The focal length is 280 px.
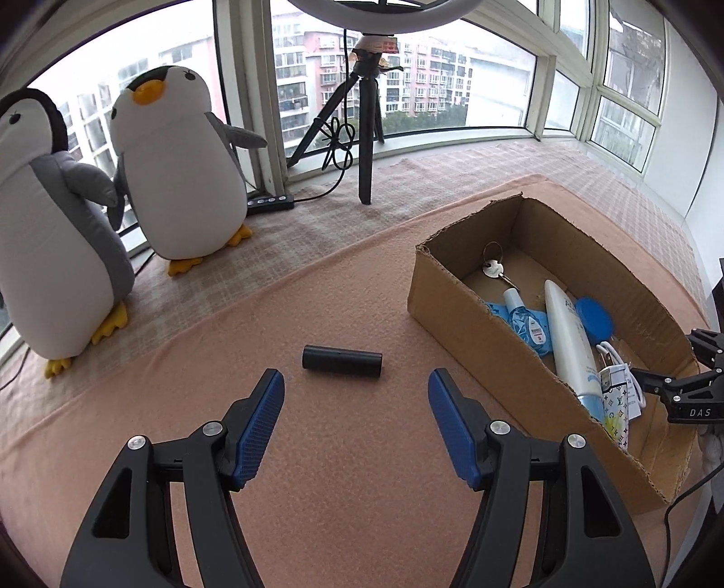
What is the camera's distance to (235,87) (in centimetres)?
22.7

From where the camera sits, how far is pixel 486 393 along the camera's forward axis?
0.548 feet

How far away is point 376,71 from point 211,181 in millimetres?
238

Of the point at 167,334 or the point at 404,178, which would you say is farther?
the point at 404,178

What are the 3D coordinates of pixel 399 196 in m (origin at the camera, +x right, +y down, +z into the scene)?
(0.056, -0.134, 0.338)

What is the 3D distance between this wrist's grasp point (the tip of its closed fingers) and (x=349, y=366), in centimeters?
4.3

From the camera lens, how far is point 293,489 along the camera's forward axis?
131 millimetres

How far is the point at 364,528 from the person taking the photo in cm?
11.6

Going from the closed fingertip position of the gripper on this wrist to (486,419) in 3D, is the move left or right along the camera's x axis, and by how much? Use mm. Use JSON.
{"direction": "right", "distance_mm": 42}

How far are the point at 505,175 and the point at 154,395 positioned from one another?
1.875 ft

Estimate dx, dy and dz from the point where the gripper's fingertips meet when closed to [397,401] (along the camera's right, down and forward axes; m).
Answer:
(0.026, 0.029, 0.037)

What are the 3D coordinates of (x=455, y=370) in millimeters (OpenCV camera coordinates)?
(69, 48, 180)

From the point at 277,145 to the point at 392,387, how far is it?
1.035ft

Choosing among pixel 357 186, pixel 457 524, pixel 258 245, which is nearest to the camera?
pixel 457 524

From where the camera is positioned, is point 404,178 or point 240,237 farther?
point 404,178

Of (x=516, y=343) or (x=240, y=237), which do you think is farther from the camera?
(x=240, y=237)

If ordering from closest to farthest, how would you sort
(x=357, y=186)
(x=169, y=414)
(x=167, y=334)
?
(x=169, y=414), (x=167, y=334), (x=357, y=186)

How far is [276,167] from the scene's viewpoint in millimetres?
313

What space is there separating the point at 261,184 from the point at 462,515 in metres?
0.400

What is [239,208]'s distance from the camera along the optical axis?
257mm

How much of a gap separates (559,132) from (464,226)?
1.253 metres

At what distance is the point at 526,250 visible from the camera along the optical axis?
9.82 inches

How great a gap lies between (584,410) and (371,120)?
13.41 inches

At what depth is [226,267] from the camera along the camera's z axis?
25.4 centimetres

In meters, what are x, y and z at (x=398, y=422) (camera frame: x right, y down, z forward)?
(0.026, 0.074, 0.159)

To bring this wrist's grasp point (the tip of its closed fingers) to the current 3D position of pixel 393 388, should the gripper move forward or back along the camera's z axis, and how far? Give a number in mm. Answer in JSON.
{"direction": "forward", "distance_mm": 43}

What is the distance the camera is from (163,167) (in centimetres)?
17.9
